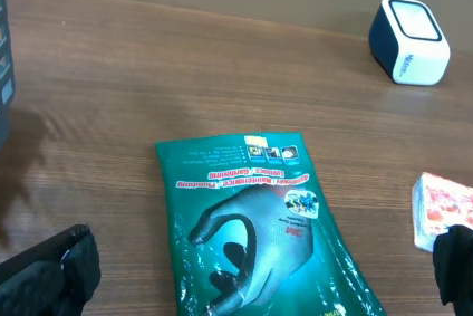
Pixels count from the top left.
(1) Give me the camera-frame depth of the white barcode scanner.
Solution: 0.506 m.
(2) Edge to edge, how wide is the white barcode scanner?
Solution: 0.116 m.
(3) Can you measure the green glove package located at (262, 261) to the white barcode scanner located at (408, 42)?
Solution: 0.384 m.
